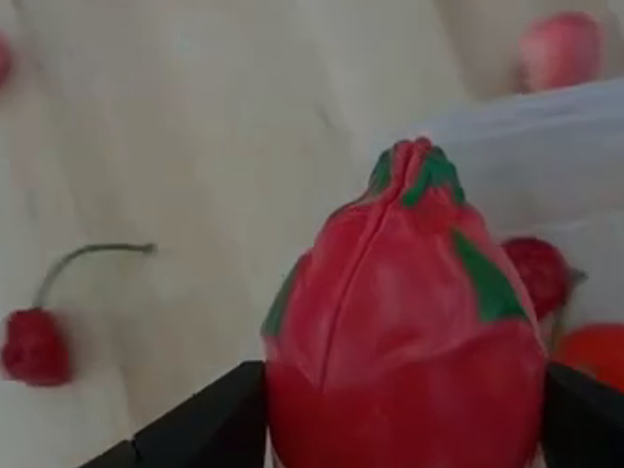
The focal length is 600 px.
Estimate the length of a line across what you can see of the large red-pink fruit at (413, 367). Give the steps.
Real size ≈ 4.7 cm
Opposite edges: (273, 453), (530, 297)
Size in the image = √((530 − 273)² + (453 − 297)²) = 301 px
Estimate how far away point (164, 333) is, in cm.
19.1
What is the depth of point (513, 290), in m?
0.092
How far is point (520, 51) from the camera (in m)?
0.192
